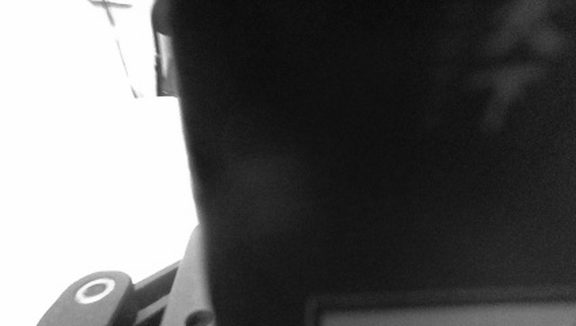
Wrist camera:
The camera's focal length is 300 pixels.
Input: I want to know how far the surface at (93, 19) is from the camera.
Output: 4.0 ft
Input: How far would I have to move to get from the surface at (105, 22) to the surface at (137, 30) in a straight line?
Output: 0.4 ft
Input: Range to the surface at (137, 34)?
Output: 4.3 ft
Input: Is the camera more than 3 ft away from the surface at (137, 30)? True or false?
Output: true
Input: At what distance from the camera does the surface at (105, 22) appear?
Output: 4.0 ft
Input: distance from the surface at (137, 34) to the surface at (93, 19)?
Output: 0.6 ft
